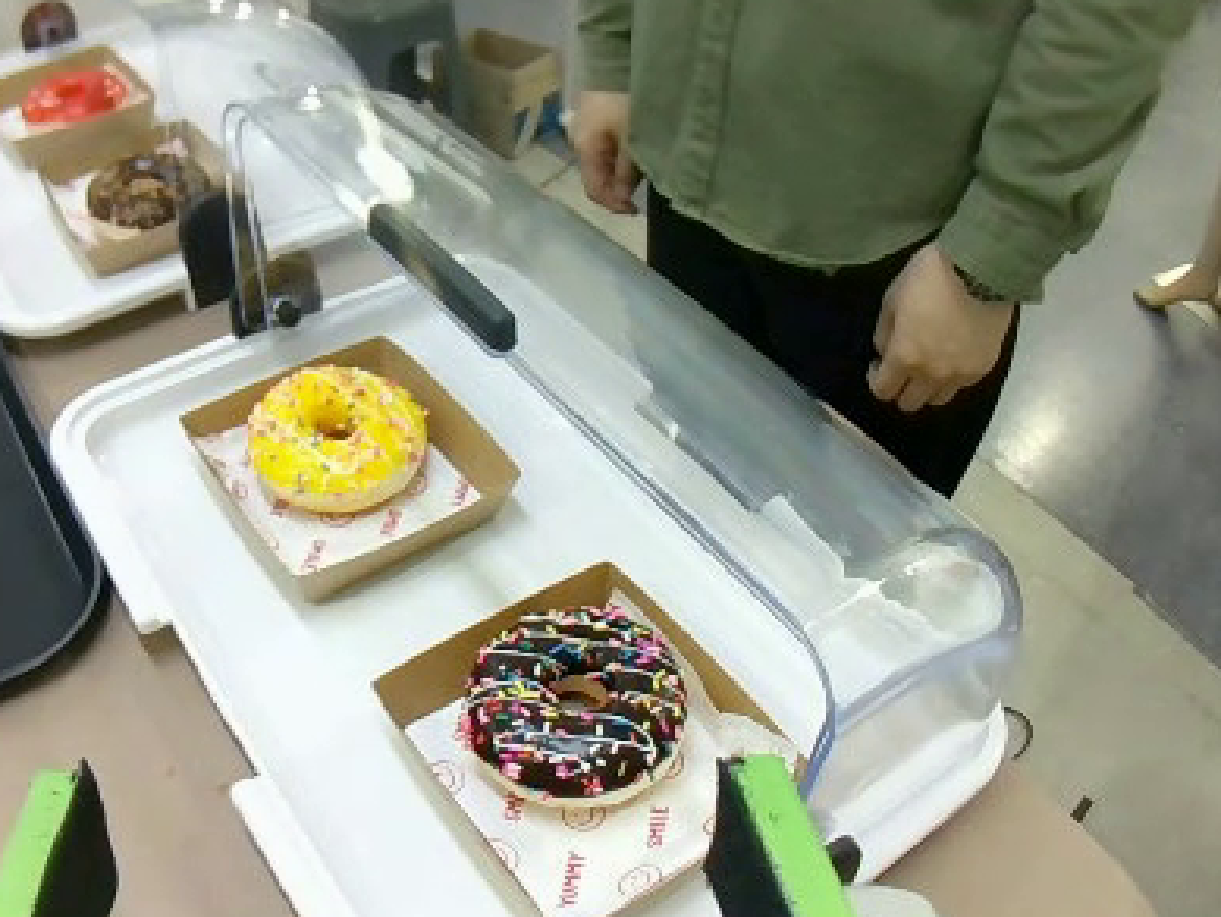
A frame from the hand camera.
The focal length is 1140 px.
Compared to the shallow square brown cardboard holder near [462, 438], is the multicoloured-sprinkle donut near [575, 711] down or up on screen?
=> down
Is the width of the multicoloured-sprinkle donut under 2.5 in? True or false?
=> false
